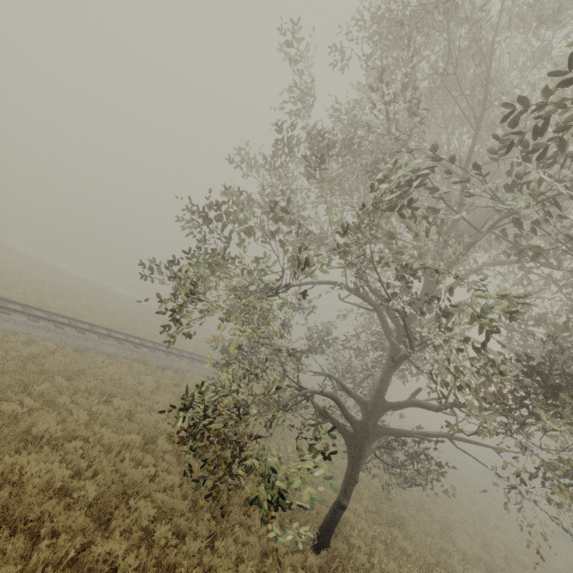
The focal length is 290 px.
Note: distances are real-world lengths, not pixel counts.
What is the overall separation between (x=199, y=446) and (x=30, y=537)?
125 inches

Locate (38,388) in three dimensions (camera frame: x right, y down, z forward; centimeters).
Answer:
(-747, 306, 862)

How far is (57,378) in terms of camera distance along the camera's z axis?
391 inches

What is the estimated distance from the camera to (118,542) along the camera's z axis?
17.9 ft

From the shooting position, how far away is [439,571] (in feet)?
32.6

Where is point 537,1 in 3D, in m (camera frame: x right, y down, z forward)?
(5.54, -6.29, 6.32)

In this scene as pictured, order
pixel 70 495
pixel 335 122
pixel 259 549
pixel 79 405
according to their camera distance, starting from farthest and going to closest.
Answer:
pixel 335 122
pixel 79 405
pixel 259 549
pixel 70 495

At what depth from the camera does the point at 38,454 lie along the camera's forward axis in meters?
6.53

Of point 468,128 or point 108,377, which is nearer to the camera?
point 468,128

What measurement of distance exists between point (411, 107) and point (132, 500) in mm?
10384

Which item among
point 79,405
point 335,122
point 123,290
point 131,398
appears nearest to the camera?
point 79,405

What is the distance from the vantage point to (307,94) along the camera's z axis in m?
7.39

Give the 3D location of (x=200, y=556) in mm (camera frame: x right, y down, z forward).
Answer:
(-1796, 5613, 5957)

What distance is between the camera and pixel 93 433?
8664mm

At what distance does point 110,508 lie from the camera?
20.3ft

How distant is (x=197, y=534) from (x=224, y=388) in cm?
316

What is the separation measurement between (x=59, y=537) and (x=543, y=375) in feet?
31.2

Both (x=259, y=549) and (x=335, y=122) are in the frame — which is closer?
(x=259, y=549)

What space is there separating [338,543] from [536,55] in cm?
1630

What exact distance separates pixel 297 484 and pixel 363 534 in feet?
22.1

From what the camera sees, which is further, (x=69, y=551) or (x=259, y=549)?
(x=259, y=549)

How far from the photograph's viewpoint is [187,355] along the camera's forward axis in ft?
72.6
